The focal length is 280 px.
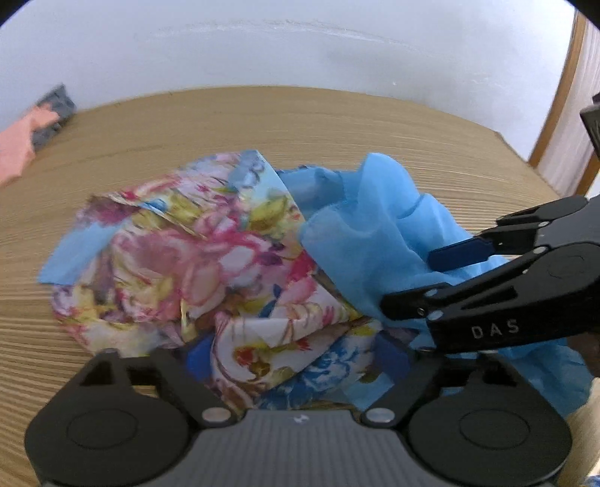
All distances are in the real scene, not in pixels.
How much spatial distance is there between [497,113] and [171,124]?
87.7 cm

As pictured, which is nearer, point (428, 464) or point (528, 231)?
point (428, 464)

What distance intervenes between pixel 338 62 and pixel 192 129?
1.245ft

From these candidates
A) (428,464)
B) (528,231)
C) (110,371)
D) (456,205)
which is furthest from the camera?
(456,205)

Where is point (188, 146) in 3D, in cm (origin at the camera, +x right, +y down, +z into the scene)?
(-15.4, -15.4, 33.4)

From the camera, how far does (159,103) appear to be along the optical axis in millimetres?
468

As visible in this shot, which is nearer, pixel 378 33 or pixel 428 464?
pixel 428 464

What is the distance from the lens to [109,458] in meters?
0.035

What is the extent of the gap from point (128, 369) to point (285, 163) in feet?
0.945

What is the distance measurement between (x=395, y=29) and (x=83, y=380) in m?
0.746

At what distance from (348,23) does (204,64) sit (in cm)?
33.3

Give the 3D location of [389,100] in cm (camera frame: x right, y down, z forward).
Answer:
(21.5, -39.3, 58.5)

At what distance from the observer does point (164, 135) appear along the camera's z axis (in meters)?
0.356

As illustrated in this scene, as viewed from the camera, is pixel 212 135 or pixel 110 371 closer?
pixel 110 371

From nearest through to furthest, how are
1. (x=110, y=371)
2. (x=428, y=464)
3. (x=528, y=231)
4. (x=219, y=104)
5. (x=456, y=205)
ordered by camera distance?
(x=428, y=464), (x=110, y=371), (x=528, y=231), (x=456, y=205), (x=219, y=104)

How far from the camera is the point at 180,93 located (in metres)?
0.510

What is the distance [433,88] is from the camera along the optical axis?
565mm

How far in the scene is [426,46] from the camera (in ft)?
1.572

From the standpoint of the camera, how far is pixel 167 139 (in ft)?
1.135

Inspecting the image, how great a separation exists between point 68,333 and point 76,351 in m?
0.018

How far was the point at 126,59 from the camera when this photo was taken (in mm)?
413

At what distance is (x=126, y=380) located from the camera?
0.067 m

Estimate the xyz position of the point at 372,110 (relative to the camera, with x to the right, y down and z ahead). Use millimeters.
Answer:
(144, -308, 504)
